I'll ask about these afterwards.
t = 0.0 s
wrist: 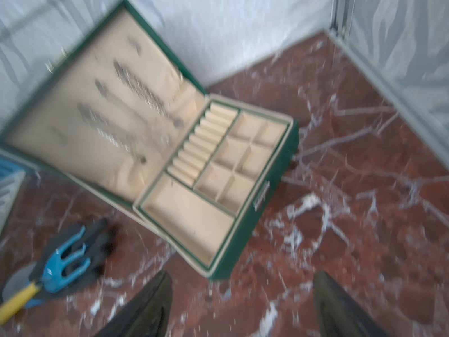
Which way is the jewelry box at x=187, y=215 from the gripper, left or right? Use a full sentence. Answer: To center on the jewelry box at x=187, y=215, the arm must translate left.
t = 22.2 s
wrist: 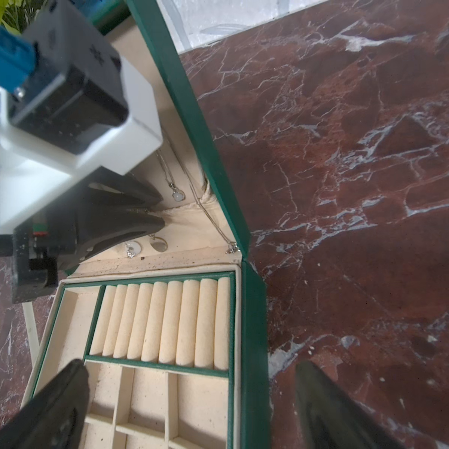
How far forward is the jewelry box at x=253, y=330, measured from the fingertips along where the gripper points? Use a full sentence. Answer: Along where the gripper points, the separation between its tips and the jewelry box at x=253, y=330 is 7.6 cm.
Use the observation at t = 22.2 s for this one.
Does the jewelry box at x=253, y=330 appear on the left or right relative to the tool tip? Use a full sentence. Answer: With respect to the fingers, the jewelry box at x=253, y=330 is located on the right.
